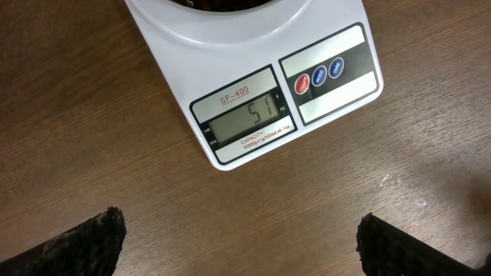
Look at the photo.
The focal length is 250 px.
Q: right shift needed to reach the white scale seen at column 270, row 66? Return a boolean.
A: true
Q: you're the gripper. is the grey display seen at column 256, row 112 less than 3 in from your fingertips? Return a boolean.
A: false
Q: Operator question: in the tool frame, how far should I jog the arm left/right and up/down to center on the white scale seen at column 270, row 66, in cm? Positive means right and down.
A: (1.8, -4.0)
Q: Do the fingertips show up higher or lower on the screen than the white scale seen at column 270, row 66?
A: lower
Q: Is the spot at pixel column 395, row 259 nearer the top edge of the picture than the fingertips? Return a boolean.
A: false
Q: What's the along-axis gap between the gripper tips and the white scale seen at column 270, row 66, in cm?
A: 11.5
